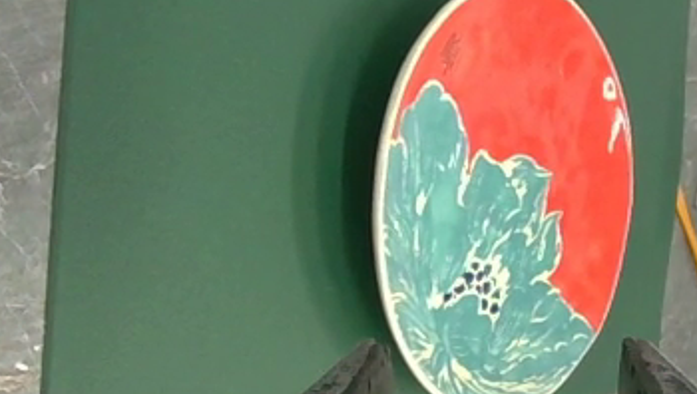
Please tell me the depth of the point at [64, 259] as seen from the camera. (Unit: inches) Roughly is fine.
11 in.

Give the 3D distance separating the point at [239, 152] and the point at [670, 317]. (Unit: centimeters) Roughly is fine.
41 cm.

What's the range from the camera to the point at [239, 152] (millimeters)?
335 mm.

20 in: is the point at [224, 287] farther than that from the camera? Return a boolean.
False

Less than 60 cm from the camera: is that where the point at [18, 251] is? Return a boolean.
True

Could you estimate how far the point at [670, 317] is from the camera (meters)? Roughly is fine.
0.61 m.

